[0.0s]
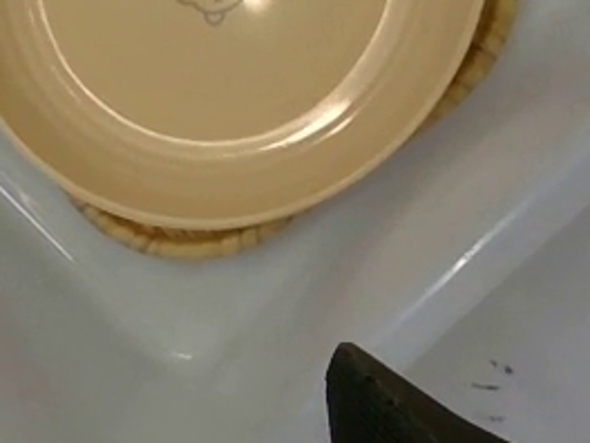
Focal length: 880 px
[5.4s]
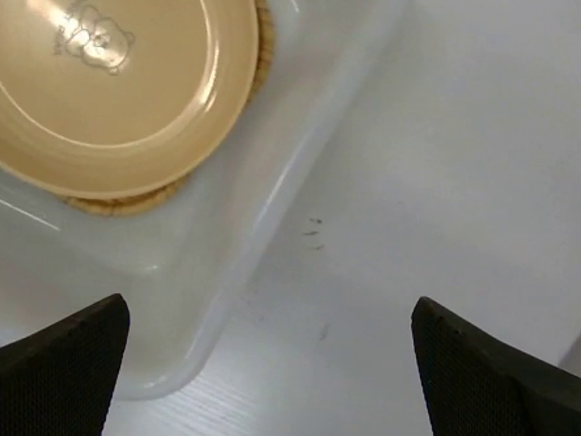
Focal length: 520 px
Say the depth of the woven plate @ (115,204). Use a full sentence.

The distance from the camera to the woven plate @ (115,204) is 35.3 cm.

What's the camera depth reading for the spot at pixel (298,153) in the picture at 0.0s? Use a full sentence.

The spot at pixel (298,153) in the picture at 0.0s appears at a camera distance of 33.5 cm.

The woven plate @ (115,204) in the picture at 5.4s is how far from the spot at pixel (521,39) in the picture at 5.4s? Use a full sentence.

The real-world distance between the spot at pixel (521,39) in the picture at 5.4s and the woven plate @ (115,204) in the picture at 5.4s is approximately 35.2 cm.

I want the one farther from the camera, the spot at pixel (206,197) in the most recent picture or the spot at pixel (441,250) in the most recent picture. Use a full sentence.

For the spot at pixel (206,197) in the most recent picture versus the spot at pixel (441,250) in the most recent picture, the deeper object is the spot at pixel (441,250) in the most recent picture.

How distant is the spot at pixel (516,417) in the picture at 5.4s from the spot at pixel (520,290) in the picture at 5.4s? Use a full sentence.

The spot at pixel (516,417) in the picture at 5.4s lies at a distance from the spot at pixel (520,290) in the picture at 5.4s of about 44.3 cm.

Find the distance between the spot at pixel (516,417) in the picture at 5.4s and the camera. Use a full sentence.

Measured from the camera, the spot at pixel (516,417) in the picture at 5.4s is 7.9 cm away.

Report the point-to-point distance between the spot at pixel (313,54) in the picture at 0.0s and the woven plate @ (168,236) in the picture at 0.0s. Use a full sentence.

The direct distance between the spot at pixel (313,54) in the picture at 0.0s and the woven plate @ (168,236) in the picture at 0.0s works out to 9.1 cm.

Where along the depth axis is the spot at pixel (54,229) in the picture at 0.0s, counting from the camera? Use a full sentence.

Judging by eye, the spot at pixel (54,229) in the picture at 0.0s is 38.1 cm from the camera.

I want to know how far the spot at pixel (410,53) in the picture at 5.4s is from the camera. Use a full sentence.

From the lens, the spot at pixel (410,53) in the picture at 5.4s is about 41.4 cm away.

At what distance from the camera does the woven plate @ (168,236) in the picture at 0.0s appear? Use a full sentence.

The z-distance from the camera to the woven plate @ (168,236) in the picture at 0.0s is 35.2 cm.

